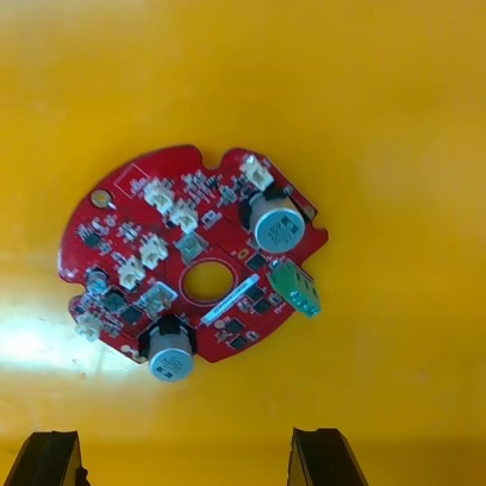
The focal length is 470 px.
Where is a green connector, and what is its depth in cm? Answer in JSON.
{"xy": [288, 279], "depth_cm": 16.2}
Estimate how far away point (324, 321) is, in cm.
18.4
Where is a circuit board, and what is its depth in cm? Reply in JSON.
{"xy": [131, 248], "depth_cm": 16.3}
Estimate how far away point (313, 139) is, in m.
0.157
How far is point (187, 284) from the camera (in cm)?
17.3
